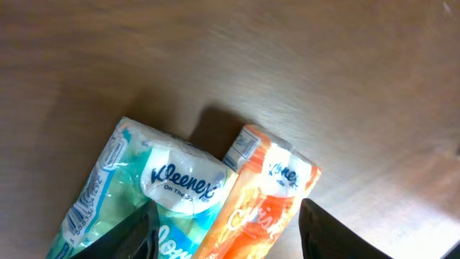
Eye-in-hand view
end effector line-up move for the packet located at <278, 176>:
2.5 cm right and 0.1 cm up.
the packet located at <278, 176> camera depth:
11.6 cm.
